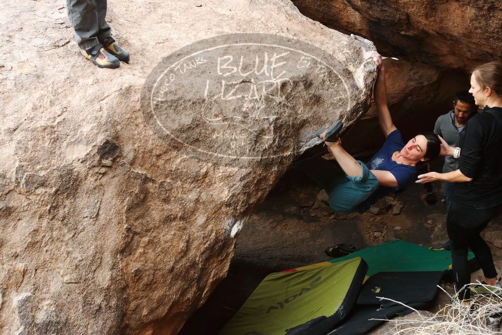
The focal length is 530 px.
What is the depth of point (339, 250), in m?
4.15
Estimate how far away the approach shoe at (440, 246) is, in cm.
383.8
